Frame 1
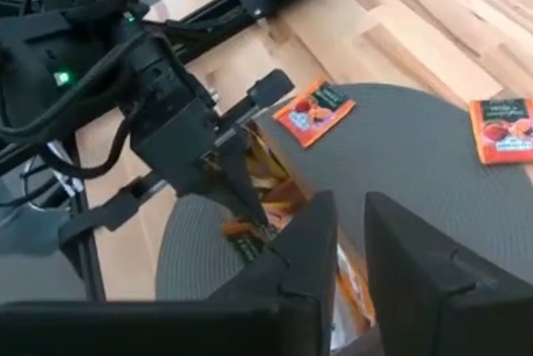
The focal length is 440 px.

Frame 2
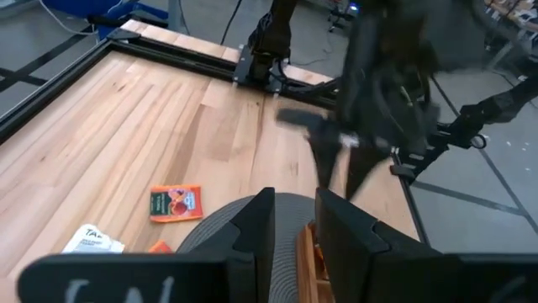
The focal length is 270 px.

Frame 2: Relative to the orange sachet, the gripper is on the right.
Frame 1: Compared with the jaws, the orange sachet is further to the right in the image.
